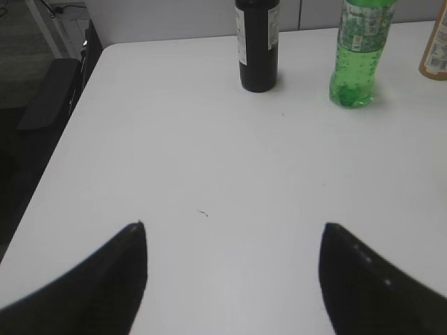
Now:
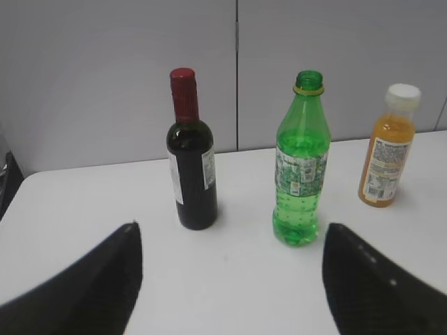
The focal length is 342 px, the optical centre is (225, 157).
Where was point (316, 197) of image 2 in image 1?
[376, 54]
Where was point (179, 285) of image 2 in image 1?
[241, 132]
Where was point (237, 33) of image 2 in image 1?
out of view
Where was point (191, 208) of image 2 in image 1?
[253, 69]
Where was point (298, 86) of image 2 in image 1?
out of view
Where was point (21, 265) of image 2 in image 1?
[111, 110]
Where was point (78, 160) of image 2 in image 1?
[149, 34]
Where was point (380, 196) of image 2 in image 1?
[442, 67]
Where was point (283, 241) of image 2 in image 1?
[338, 103]
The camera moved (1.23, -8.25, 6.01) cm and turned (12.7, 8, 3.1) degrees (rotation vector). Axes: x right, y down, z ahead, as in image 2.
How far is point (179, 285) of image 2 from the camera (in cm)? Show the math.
Match in image 1: (241, 132)
Lens distortion: small
Corrected for the turn = (241, 132) rotated by (-12.7, -8, -3.1) degrees = (194, 209)
Parallax in y = 209 - 285 = -76 px
Pixels from centre = 209 - 157 = 52 px
Depth = (focal length * move down - pixels from centre * move ahead) / parallax = (342 * (-8.25) - 52 * 6.01) / (-76) = (-2821.5 - 312.52) / (-76) = -3134.02 / (-76) = 41.2 cm
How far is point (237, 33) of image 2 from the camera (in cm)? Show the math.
Match in image 1: out of view, so can't triangulate
Depth by eye ≈ 50.6 cm
